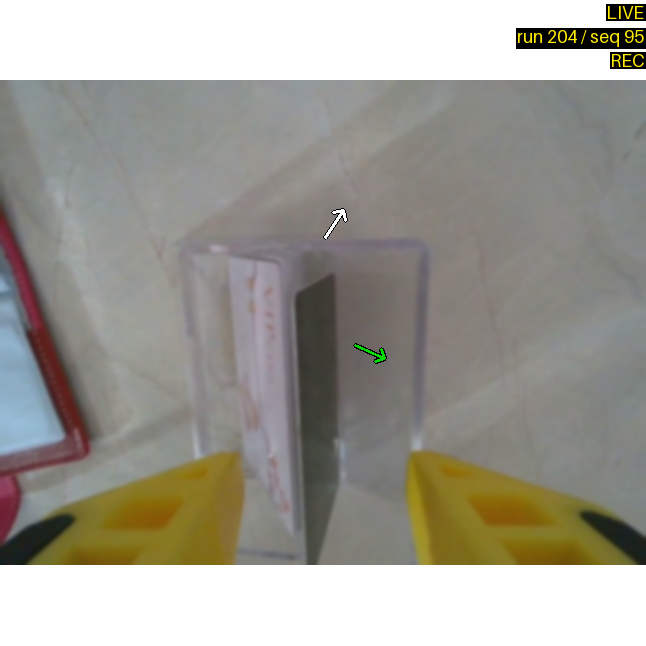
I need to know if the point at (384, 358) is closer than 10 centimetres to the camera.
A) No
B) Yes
A
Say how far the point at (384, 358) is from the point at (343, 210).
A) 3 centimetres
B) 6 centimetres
B
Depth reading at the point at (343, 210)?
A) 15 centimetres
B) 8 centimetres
A
